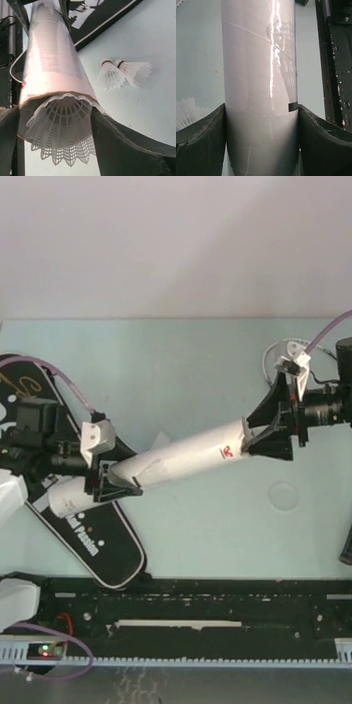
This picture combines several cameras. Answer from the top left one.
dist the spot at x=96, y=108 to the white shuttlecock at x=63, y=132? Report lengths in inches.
1.7

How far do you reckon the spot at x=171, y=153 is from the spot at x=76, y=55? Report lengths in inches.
5.7

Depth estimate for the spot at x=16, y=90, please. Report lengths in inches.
18.8

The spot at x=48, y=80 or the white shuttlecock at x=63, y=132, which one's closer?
spot at x=48, y=80

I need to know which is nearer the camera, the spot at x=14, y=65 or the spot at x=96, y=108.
spot at x=96, y=108

